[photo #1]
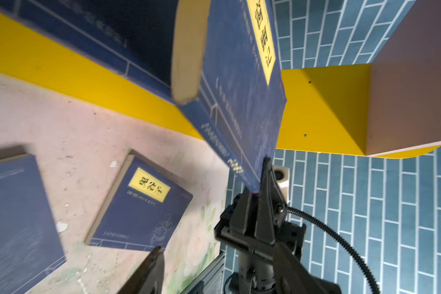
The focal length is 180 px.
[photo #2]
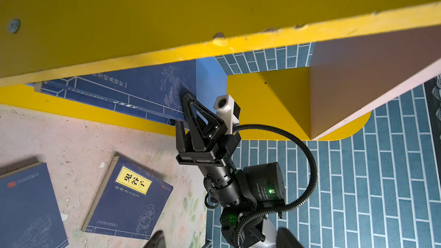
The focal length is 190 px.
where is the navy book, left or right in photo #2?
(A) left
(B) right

(A)

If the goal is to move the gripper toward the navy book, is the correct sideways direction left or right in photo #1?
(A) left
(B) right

(A)

